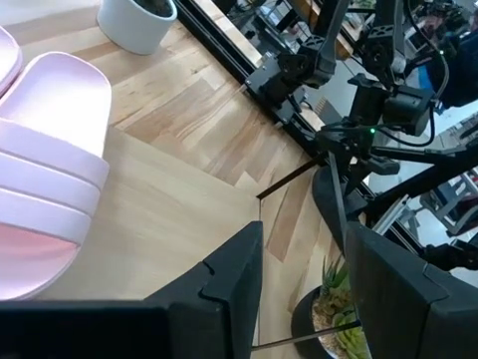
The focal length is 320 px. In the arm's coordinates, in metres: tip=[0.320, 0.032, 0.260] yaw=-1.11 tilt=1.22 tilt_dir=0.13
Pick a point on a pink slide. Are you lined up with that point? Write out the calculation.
Pink slide: at (20, 189)
Going straight down, the gripper lands: below the picture
Offset right in the picture ≈ -0.094 m
Offset up in the picture ≈ 0.082 m
Picture right, in the arm's axes = (cos(yaw), sin(yaw)) = (cos(-1.11), sin(-1.11)) = (0.445, -0.896)
Picture up, in the arm's axes = (-sin(yaw), cos(yaw)) = (0.896, 0.445)
Move = offset right × picture right + offset up × picture up = -0.094 × (0.445, -0.896) + 0.082 × (0.896, 0.445) = (0.032, 0.121) m
Goal = tip + move = (0.320, 0.032) + (0.032, 0.121) = (0.352, 0.153) m
Distance to move = √(0.032² + 0.121²) = 0.125 m
Lined up (within 0.02 m)? 0.125 ≥ 0.02, so no
